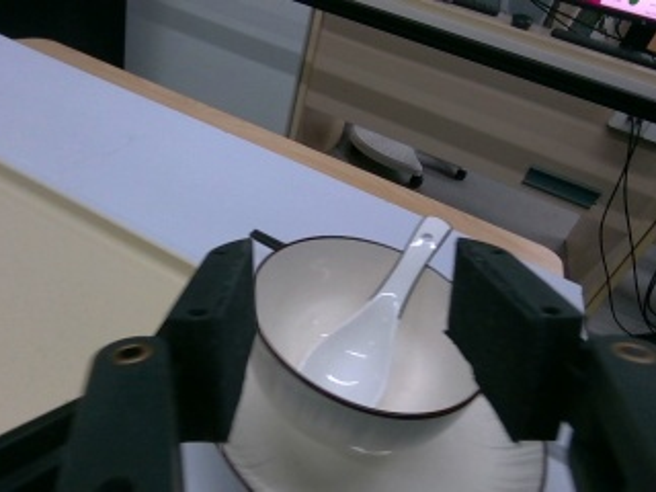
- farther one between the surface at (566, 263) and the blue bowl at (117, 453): no blue bowl in view
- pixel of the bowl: (314, 298)
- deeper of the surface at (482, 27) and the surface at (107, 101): the surface at (482, 27)
